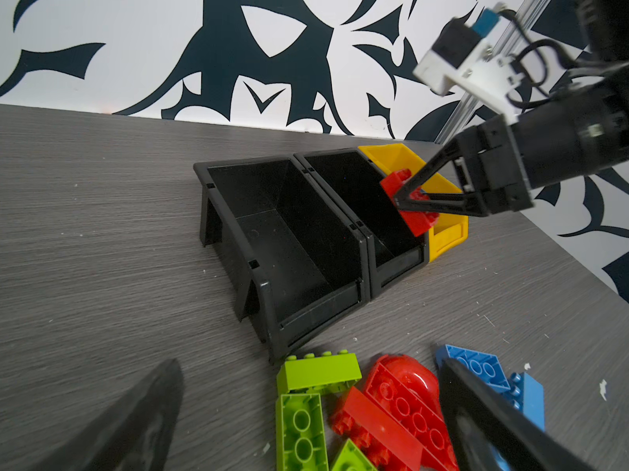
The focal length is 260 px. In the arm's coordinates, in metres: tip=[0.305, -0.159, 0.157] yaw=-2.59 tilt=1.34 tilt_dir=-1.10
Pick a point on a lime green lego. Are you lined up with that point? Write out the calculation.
Lime green lego: at (301, 444)
Going straight down, the gripper lands at: (245, 464)
Error right in the image ≈ 0.035 m
Error up in the image ≈ 0.009 m
Image right, in the arm's axes = (cos(yaw), sin(yaw)) = (cos(-2.59), sin(-2.59)) = (-0.852, -0.524)
Image up, in the arm's axes = (-sin(yaw), cos(yaw)) = (0.524, -0.852)
Move = error right × image right + error up × image up = 0.035 × (-0.852, -0.524) + 0.009 × (0.524, -0.852) = (-0.025, -0.026) m
Target = tip + move = (0.305, -0.159) + (-0.025, -0.026) = (0.280, -0.185) m
Distance to move = √((-0.025)² + (-0.026)²) = 0.036 m
Lined up (within 0.02 m)? 0.036 ≥ 0.02, so no
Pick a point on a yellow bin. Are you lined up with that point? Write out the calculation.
Yellow bin: at (393, 157)
Going straight down, the gripper lands at: (245, 464)
Error right in the image ≈ 0.188 m
Error up in the image ≈ 0.388 m
Image right, in the arm's axes = (cos(yaw), sin(yaw)) = (cos(-2.59), sin(-2.59)) = (-0.852, -0.524)
Image up, in the arm's axes = (-sin(yaw), cos(yaw)) = (0.524, -0.852)
Move = error right × image right + error up × image up = 0.188 × (-0.852, -0.524) + 0.388 × (0.524, -0.852) = (0.043, -0.429) m
Target = tip + move = (0.305, -0.159) + (0.043, -0.429) = (0.348, -0.588) m
Distance to move = √(0.043² + (-0.429)²) = 0.431 m
Lined up (within 0.02 m)? 0.431 ≥ 0.02, so no
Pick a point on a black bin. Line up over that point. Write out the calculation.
Black bin: at (288, 244)
Going straight down, the gripper lands at: (245, 464)
Error right in the image ≈ 0.020 m
Error up in the image ≈ 0.199 m
Image right, in the arm's axes = (cos(yaw), sin(yaw)) = (cos(-2.59), sin(-2.59)) = (-0.852, -0.524)
Image up, in the arm's axes = (-sin(yaw), cos(yaw)) = (0.524, -0.852)
Move = error right × image right + error up × image up = 0.020 × (-0.852, -0.524) + 0.199 × (0.524, -0.852) = (0.087, -0.180) m
Target = tip + move = (0.305, -0.159) + (0.087, -0.180) = (0.392, -0.339) m
Distance to move = √(0.087² + (-0.180)²) = 0.200 m
Lined up to begin with (within 0.02 m)? 0.200 ≥ 0.02, so no
